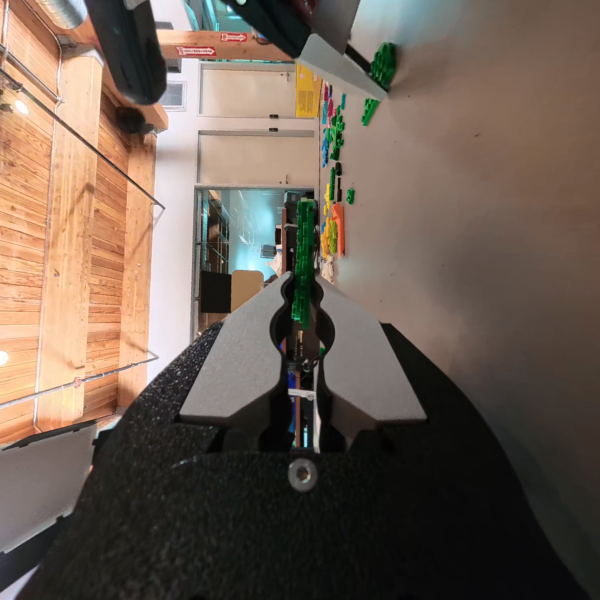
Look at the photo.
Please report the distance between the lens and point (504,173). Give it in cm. approx. 7.4 centimetres
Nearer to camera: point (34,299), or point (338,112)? point (338,112)
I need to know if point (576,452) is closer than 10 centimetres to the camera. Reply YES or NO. YES
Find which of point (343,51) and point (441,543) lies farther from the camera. point (343,51)
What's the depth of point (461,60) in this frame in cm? approx. 9.5 centimetres
